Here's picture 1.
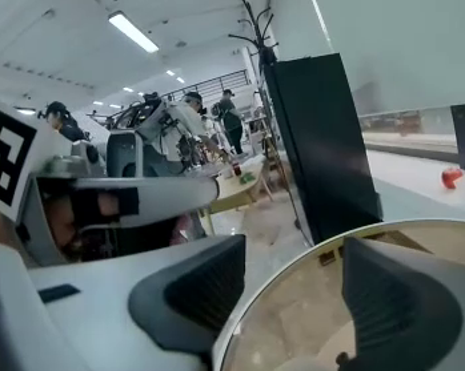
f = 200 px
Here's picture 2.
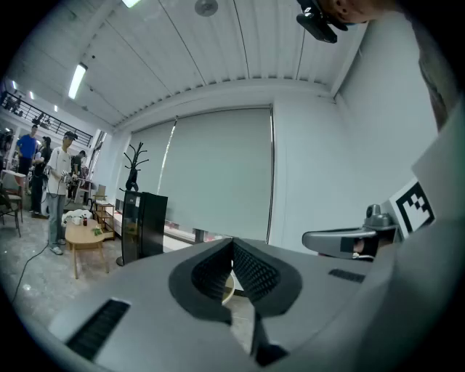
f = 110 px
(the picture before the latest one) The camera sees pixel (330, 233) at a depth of 956 mm.
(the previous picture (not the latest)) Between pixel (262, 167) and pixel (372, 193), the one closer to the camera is pixel (372, 193).
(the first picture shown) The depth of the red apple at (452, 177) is 426 mm.
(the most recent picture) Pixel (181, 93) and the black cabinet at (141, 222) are 2199 mm apart.
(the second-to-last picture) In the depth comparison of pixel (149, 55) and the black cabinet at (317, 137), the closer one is the black cabinet at (317, 137).
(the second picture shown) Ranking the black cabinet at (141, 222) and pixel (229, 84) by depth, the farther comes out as pixel (229, 84).
